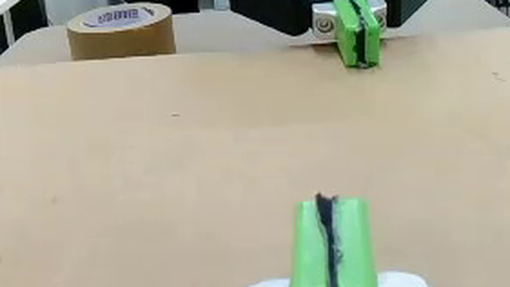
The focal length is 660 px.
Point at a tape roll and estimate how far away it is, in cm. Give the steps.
Location: (120, 33)
Opposite edges: (67, 35), (172, 27)
Size in the image = √((172 − 67)² + (35 − 27)²) = 105 px
Real size ≈ 10.4 cm
Distance = focal length × real size ÷ size in the image = 660 × 10.4 ÷ 105 = 65.4 cm
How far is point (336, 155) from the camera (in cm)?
22.8
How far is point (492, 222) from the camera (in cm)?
16.7
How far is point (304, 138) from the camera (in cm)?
24.2
